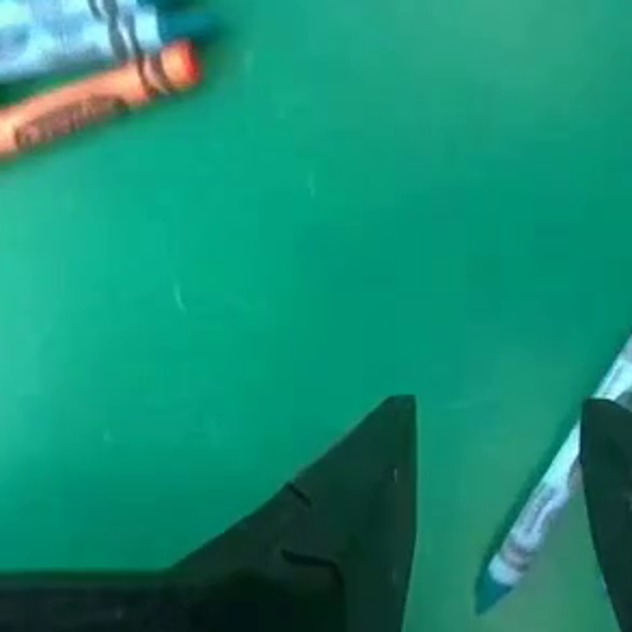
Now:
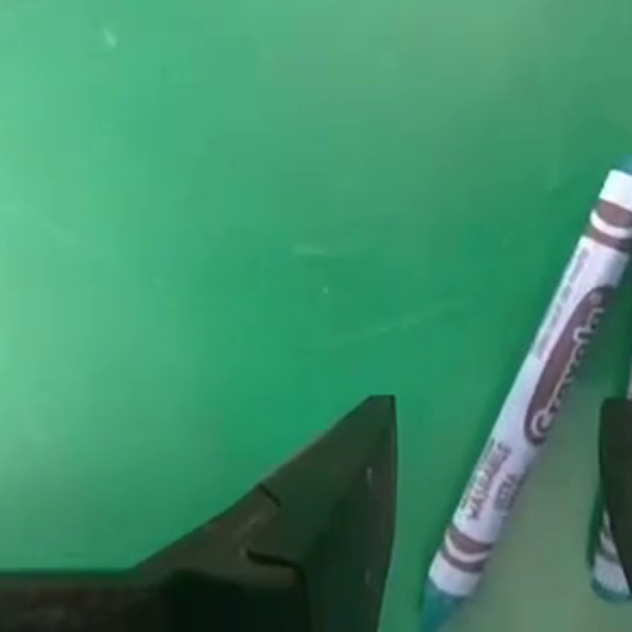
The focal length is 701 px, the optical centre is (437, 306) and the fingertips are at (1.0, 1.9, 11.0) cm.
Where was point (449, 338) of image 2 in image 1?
[518, 412]
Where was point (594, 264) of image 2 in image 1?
[626, 375]
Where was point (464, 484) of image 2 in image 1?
[520, 509]
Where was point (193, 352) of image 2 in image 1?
[336, 402]
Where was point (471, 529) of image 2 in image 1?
[524, 540]
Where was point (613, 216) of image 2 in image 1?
out of view
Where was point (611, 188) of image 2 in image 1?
out of view
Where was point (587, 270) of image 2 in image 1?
[622, 379]
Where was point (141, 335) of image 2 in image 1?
[301, 387]
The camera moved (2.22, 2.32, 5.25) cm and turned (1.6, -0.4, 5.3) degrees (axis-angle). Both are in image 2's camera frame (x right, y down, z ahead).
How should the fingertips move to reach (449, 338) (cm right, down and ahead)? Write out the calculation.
Same point in image 1: (518, 412)
Lens distortion: small
Corrected for the turn = (518, 412) rotated by (-1.6, 0.4, -5.3) degrees = (534, 424)
Shift in y = 424 - 338 = 86 px
Pixels from centre = 424 - 306 = 118 px
Depth = (focal length * move down - pixels from centre * move ahead) / shift = (701 * 2.32 - 118 * 5.25) / 86 = (1626.32 - 619.5) / 86 = 1006.82 / 86 = 11.7 cm
Right of the camera = (x - centre x) * depth / focal length = (449 - 437) * 11.7 / 701 = 0.2 cm
Down from the camera = (y - centre y) * depth / focal length = (338 - 306) * 11.7 / 701 = 0.5 cm
Offset = (right, down, depth) - fingertips = (0.2, 0.5, 11.7) - (1.0, 1.9, 11.0) = (-0.8, -1.4, 0.7) cm
Between the fingers? maybe
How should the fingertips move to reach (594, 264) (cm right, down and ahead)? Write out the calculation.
Same point in image 1: (626, 375)
Lens distortion: small
Corrected for the turn = (626, 375) rotated by (-1.6, 0.4, -5.3) degrees = (638, 377)
Shift in y = 377 - 264 = 113 px
Pixels from centre = 377 - 306 = 71 px
Depth = (focal length * move down - pixels from centre * move ahead) / shift = (701 * 2.32 - 71 * 5.25) / 113 = (1626.32 - 372.75) / 113 = 1253.57 / 113 = 11.1 cm
Right of the camera = (x - centre x) * depth / focal length = (594 - 437) * 11.1 / 701 = 2.5 cm
Down from the camera = (y - centre y) * depth / focal length = (264 - 306) * 11.1 / 701 = -0.7 cm
Offset = (right, down, depth) - fingertips = (2.5, -0.7, 11.1) - (1.0, 1.9, 11.0) = (1.5, -2.6, 0.1) cm
Between the fingers? no
